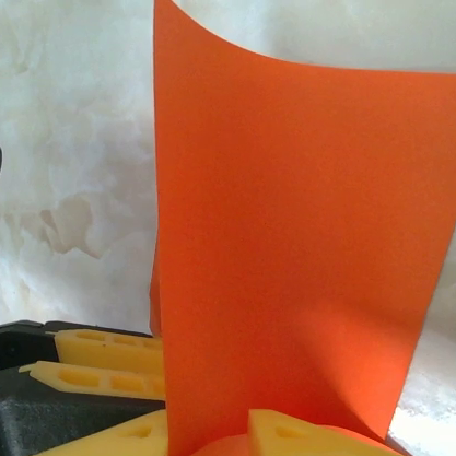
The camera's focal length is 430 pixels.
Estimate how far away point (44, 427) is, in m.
0.090
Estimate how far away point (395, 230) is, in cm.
10.6
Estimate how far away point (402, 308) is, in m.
0.110
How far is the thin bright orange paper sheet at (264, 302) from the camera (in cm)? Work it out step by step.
Physical size ≈ 9.3 cm
Edges: (233, 434), (321, 67)
Apparent size = sqrt((321 - 233)^2 + (434 - 67)^2) = 377 px
Distance = focal length * physical size / apparent size = 430 * 9.3 / 377 = 10.6 cm
